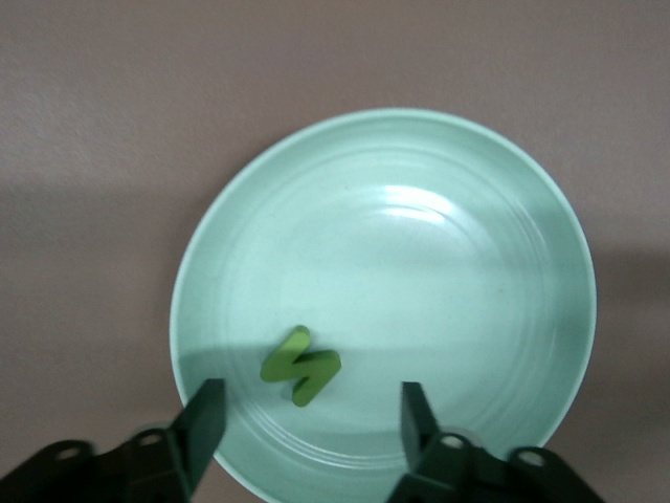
**Question:** After a 16 millimetres push forward along its pointing axis, is the end effector still shy of the green plate @ [522, 189]?
**Answer:** yep

**Question:** Tool frame: the green plate @ [522, 189]'s up/down offset from the tool axis, in mm?
**Answer:** 91 millimetres up

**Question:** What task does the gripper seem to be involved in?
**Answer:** Picking up or placing a small green piece on a plate

**Question:** Could you work out how far sideways the hand needs to shift to line up with the green plate @ [522, 189], in mm?
**Answer:** 96 millimetres to the right

**Question:** How far from the tips of my gripper is the green letter @ [300, 367], in mm?
**Answer:** roughly 32 millimetres

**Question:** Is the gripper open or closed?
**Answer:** Open

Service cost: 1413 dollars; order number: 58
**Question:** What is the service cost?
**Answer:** 1413 dollars

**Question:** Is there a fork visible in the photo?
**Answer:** No

